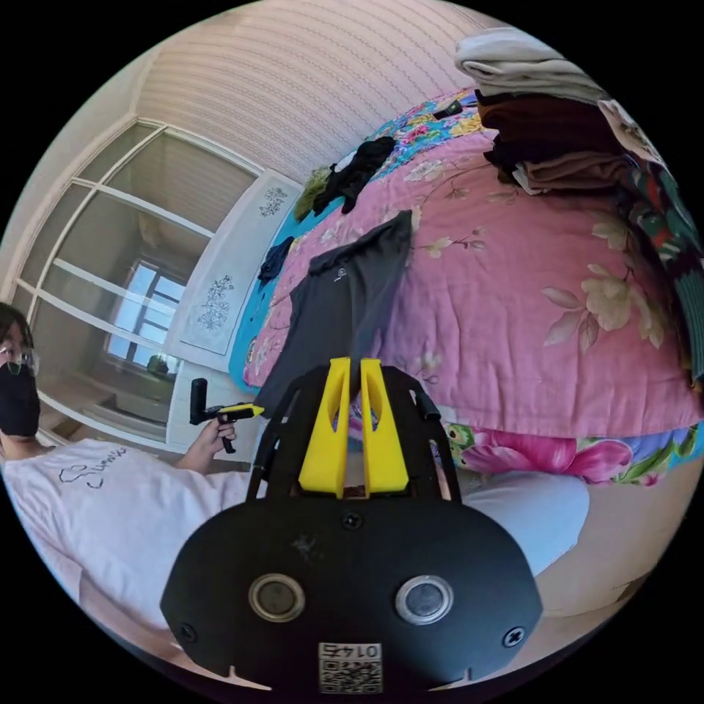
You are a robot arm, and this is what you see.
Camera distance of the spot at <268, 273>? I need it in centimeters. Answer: The spot at <268, 273> sits about 118.3 cm away.
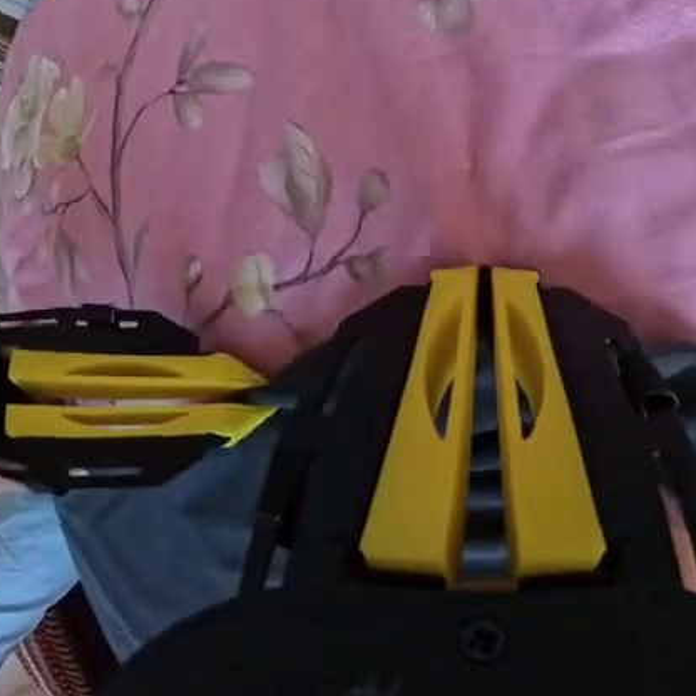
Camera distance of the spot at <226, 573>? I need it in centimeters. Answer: The spot at <226, 573> sits about 27.6 cm away.
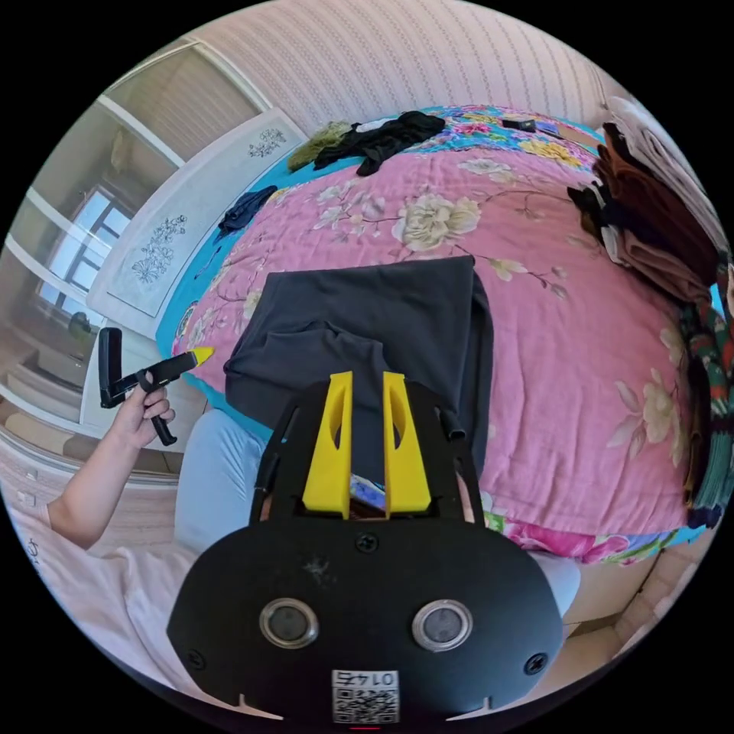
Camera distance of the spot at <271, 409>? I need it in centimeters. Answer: The spot at <271, 409> sits about 34.5 cm away.
